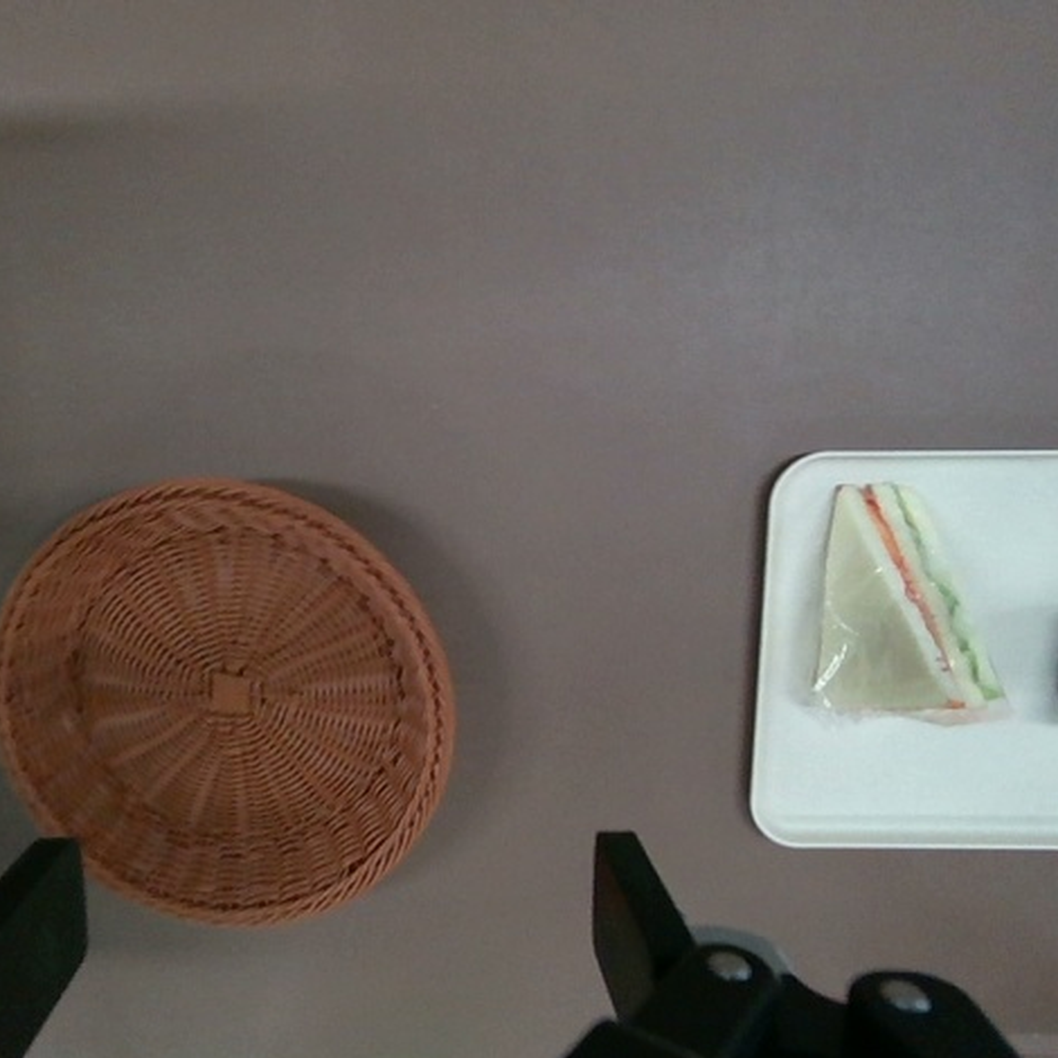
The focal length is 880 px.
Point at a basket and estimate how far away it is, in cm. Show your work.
Location: (219, 687)
Opposite edges: (47, 541), (398, 861)
Size in the image = sqrt((398 - 47)^2 + (861 - 541)^2) = 475 px
Real size ≈ 29.3 cm
Depth = focal length * real size / size in the image = 880 * 29.3 / 475 = 54.3 cm
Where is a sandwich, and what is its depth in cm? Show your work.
Location: (901, 651)
Opposite edges: (909, 489), (909, 710)
Size in the image = 710 - 489 = 221 px
Real size ≈ 14.5 cm
Depth = focal length * real size / size in the image = 880 * 14.5 / 221 = 57.7 cm
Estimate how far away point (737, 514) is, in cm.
55.1
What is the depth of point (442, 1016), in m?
0.640
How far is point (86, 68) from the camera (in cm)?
51.9
